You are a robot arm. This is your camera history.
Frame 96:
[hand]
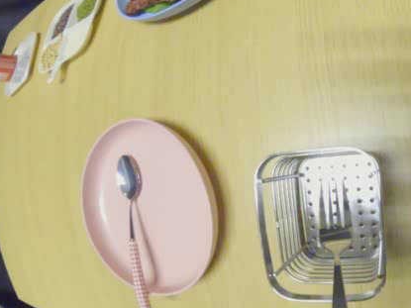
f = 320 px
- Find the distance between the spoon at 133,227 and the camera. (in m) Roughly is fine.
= 0.38
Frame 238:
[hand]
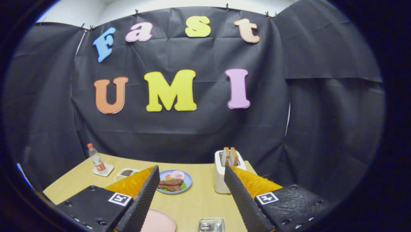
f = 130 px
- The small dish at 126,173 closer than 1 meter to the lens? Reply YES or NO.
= YES.
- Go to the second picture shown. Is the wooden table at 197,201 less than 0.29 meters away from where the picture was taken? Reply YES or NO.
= NO.
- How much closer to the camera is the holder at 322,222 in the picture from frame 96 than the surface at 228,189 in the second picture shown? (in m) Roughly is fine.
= 0.21
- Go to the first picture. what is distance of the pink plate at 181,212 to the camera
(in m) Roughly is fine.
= 0.34
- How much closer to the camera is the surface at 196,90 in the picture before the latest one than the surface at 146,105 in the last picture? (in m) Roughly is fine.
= 0.46
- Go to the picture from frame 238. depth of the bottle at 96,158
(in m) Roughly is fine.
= 0.46
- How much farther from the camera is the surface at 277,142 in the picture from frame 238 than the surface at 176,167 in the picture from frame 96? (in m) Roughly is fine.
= 0.48
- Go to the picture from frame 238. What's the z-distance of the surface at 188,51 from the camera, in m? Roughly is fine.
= 0.79
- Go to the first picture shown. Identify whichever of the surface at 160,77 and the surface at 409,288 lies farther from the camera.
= surface at 160,77
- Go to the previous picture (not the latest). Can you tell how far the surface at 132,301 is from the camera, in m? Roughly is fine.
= 0.39
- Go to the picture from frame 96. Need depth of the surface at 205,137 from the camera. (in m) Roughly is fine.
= 0.34
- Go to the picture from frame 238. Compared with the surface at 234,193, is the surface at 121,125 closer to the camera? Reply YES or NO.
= NO.
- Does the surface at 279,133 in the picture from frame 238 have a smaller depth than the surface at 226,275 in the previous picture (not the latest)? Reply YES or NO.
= NO.
